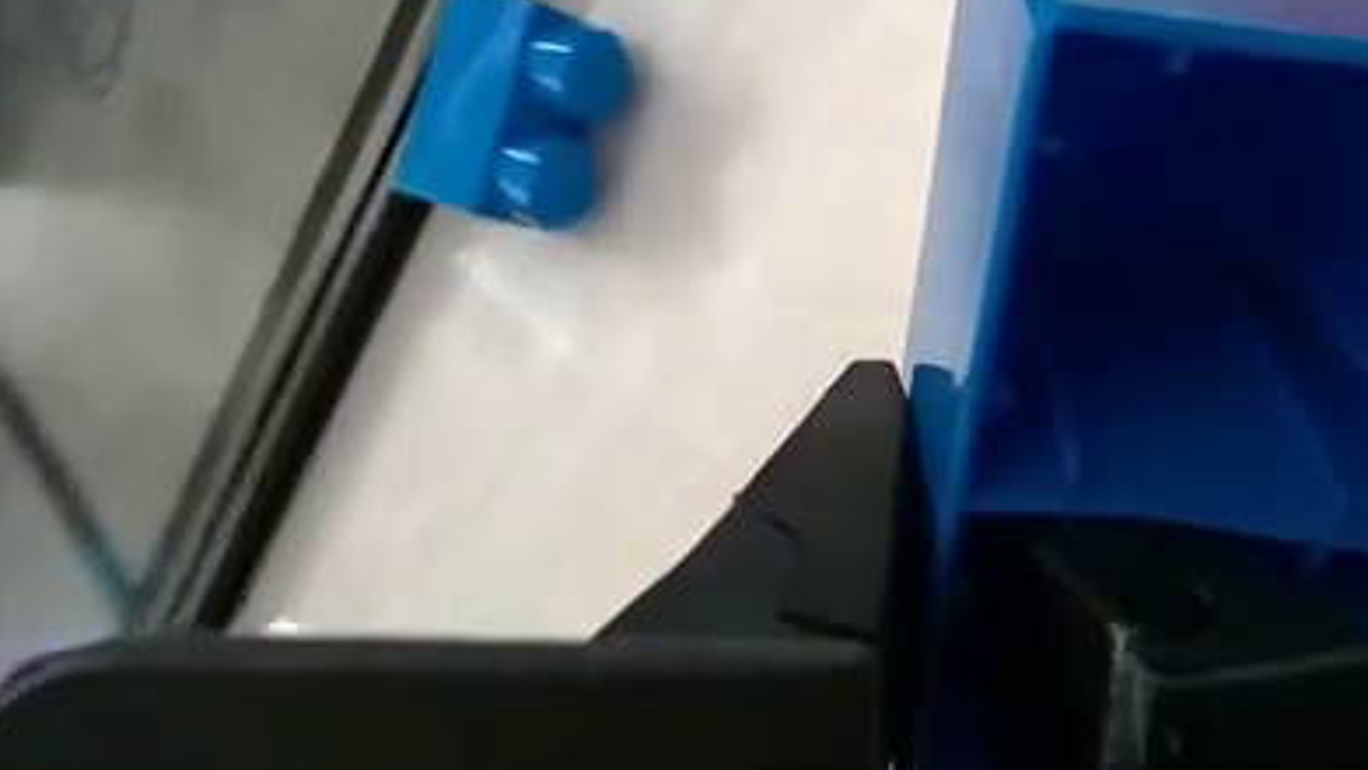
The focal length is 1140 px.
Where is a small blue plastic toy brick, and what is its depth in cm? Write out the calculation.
Pixel: (530, 78)
Edge pixels: (489, 215), (550, 7)
Span in the image = √((550 − 489)² + (215 − 7)²) = 217 px
Physical span ≈ 6.0 cm
Depth = focal length × physical span ÷ span in the image = 1140 × 6.0 ÷ 217 = 31.5 cm
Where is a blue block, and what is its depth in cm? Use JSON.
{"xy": [1299, 141], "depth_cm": 10.4}
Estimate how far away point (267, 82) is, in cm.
198.3
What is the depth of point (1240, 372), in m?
0.092
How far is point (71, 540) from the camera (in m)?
2.097
